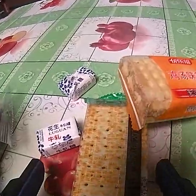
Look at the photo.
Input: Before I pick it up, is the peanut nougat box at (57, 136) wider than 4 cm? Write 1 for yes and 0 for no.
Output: 0
